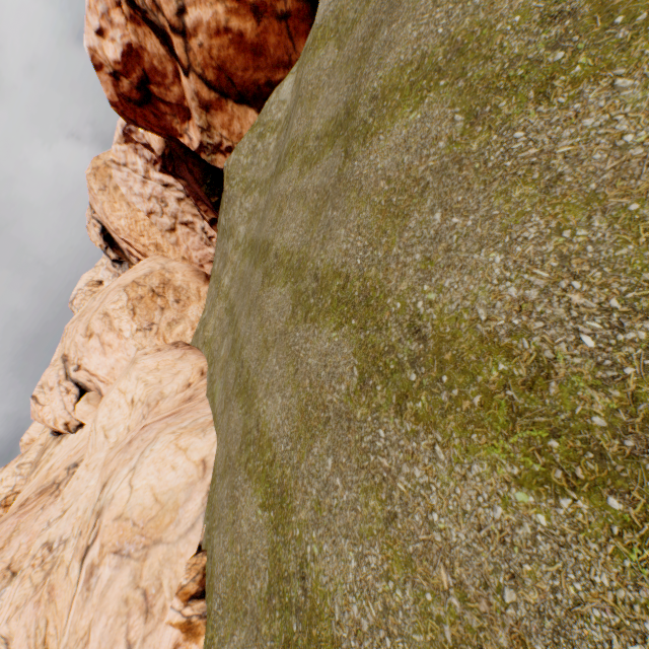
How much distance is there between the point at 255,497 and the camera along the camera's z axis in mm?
5492

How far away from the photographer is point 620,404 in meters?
1.93

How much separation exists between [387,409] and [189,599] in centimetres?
656

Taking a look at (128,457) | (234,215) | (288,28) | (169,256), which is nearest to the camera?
(128,457)

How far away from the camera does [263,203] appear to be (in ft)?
52.1

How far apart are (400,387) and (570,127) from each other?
261 cm

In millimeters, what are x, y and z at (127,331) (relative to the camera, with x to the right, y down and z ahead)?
(-15433, 516, 25391)

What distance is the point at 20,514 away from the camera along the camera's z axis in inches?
861

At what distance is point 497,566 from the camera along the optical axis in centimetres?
218

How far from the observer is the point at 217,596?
18.3ft

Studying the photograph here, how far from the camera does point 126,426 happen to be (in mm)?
16141

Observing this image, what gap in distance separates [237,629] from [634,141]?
7025mm

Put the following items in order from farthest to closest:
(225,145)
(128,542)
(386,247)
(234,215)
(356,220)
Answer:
(225,145) > (234,215) > (128,542) > (356,220) > (386,247)

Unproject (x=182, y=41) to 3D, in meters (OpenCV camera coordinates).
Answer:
(-7.60, -15.12, 17.31)

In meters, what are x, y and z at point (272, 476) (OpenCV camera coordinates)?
(-0.83, 2.42, 5.18)

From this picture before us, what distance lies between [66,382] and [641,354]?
123 feet

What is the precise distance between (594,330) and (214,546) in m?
7.75

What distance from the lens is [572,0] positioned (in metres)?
2.86

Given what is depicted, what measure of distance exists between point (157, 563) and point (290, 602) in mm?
6882

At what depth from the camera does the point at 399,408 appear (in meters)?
3.25

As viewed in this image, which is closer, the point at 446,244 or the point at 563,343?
the point at 563,343

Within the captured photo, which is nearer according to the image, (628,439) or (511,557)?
(628,439)

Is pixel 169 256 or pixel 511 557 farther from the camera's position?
pixel 169 256
